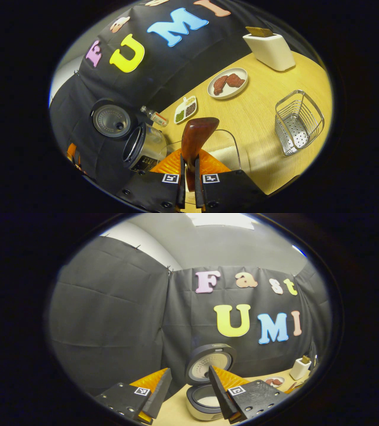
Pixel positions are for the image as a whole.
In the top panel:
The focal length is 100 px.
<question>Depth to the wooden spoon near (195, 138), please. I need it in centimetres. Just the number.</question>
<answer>8.3</answer>
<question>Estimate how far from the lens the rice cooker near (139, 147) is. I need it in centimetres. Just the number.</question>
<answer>25.0</answer>
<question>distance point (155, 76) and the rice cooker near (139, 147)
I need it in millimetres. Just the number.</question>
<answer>581</answer>
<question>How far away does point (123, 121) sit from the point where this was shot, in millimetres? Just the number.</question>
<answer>380</answer>
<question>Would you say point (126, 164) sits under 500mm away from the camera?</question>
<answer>yes</answer>
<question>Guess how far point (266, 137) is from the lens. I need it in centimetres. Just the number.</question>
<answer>16.7</answer>
